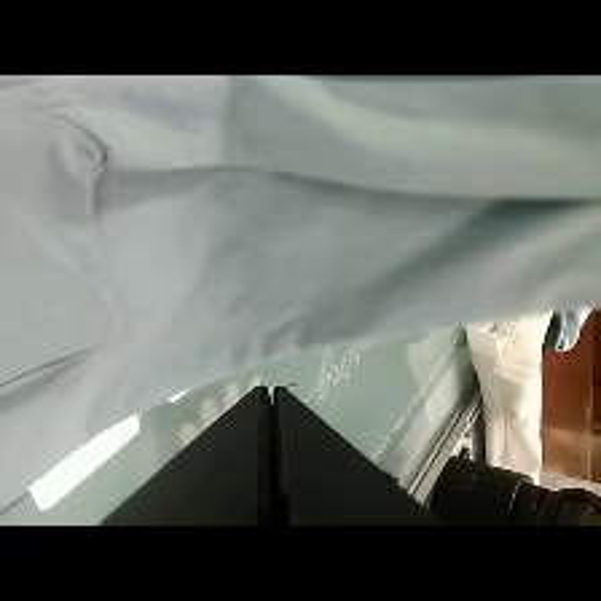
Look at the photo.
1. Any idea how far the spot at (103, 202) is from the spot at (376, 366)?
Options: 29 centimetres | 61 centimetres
29 centimetres
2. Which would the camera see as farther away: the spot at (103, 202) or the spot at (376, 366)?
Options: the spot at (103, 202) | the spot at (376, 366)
the spot at (376, 366)
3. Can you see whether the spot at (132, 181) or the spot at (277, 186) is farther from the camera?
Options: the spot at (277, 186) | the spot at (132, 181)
the spot at (277, 186)
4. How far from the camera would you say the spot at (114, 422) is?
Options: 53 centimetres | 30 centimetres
30 centimetres
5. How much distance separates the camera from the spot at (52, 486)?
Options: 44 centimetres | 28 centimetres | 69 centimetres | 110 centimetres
28 centimetres
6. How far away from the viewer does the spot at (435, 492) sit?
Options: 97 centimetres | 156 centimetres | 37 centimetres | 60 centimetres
60 centimetres
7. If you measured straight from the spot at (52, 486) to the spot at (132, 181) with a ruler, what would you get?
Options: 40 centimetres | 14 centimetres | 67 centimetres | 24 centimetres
14 centimetres
